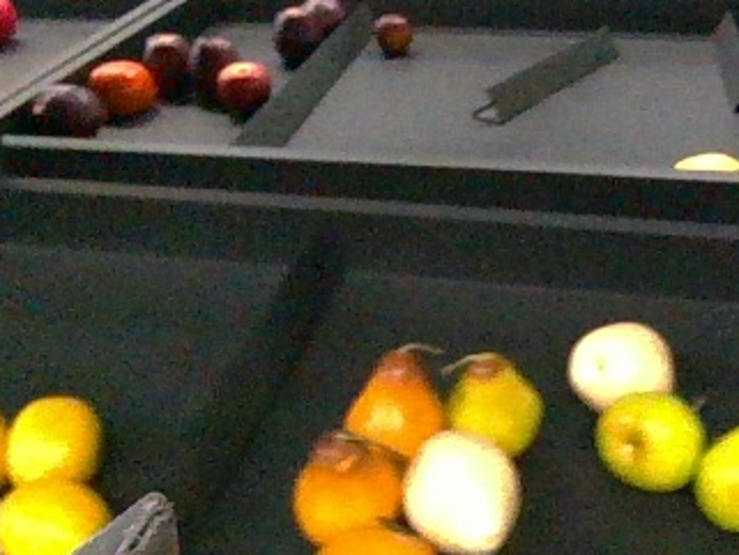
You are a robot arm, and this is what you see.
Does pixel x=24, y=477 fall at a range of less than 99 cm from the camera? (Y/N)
Y.
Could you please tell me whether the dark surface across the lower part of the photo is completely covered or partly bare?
It is partly bare, with large empty areas between the groups of fruit.
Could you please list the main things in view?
Yellow, orange, green, pale and dark red fruits, dark trays, dividers
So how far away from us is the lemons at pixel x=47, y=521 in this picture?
Approx. 61.7 cm.
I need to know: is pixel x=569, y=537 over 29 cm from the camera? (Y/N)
Y.
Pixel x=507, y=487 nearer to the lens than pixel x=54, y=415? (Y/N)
Y.
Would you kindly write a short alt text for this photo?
A grainy view of colourful fruit scattered in groups across dark, divided display trays.
